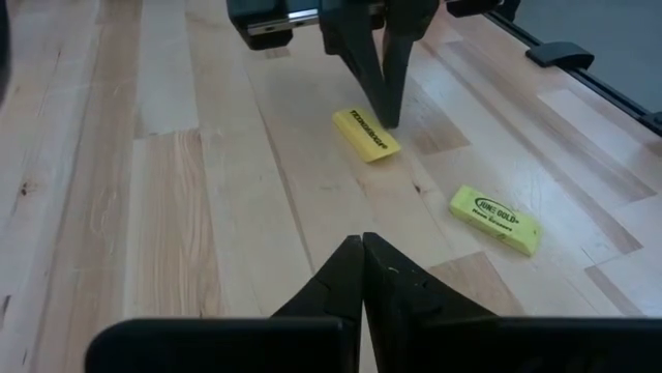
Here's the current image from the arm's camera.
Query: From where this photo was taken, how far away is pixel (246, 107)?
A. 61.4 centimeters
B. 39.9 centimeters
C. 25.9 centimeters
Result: C. 25.9 centimeters
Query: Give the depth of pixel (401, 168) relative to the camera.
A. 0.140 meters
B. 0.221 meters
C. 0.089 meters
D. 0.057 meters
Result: B. 0.221 meters
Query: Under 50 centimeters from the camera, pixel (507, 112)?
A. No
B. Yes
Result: B. Yes
